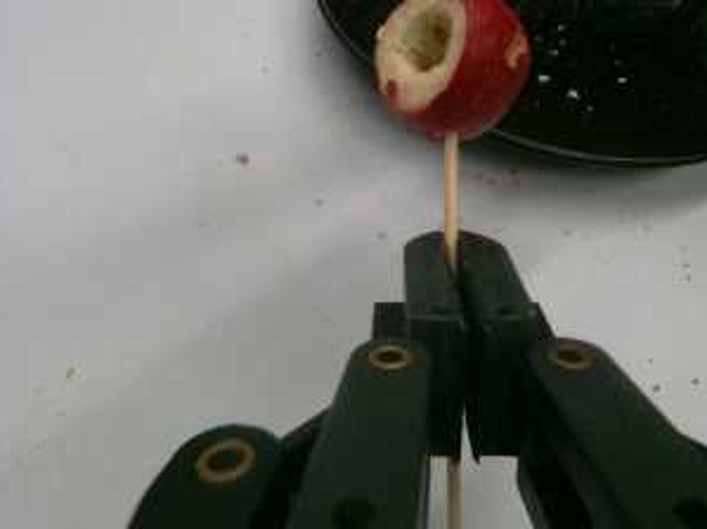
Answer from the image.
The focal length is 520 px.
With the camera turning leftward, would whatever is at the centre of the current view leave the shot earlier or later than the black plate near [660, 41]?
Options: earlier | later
later

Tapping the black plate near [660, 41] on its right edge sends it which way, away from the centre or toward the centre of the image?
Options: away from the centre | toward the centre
toward the centre

